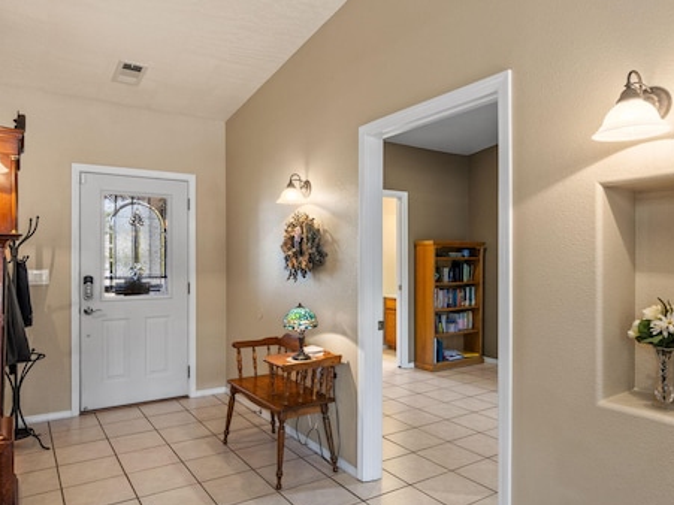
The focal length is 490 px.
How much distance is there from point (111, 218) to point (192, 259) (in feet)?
2.59

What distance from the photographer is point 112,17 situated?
126 inches

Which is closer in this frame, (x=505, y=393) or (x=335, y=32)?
(x=505, y=393)

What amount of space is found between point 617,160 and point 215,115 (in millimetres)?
3865

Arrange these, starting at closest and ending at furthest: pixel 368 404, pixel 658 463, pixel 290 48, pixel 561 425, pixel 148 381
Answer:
pixel 658 463 < pixel 561 425 < pixel 368 404 < pixel 290 48 < pixel 148 381

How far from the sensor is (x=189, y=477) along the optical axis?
2.99 meters

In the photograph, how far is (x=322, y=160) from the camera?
11.2 feet

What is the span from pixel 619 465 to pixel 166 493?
2349 mm

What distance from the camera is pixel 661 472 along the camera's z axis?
1578mm

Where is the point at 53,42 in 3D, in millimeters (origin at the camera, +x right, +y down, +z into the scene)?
(-1955, -1442, 3427)

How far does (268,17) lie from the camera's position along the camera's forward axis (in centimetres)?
333

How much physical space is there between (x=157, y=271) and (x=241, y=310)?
0.85m

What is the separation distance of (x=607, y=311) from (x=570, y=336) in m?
0.16

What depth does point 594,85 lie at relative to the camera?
70.8 inches

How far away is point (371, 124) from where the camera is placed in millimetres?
2915

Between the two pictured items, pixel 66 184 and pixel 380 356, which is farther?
pixel 66 184

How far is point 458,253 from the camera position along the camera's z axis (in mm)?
6324

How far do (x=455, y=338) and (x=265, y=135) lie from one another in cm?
371

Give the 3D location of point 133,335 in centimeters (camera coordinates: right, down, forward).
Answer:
(-185, 76, 443)

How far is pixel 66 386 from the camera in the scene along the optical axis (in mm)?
4093

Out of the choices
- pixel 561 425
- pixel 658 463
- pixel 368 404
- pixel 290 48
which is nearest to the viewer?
pixel 658 463

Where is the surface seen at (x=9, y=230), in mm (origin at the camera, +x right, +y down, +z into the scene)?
(-1745, -114, 2614)
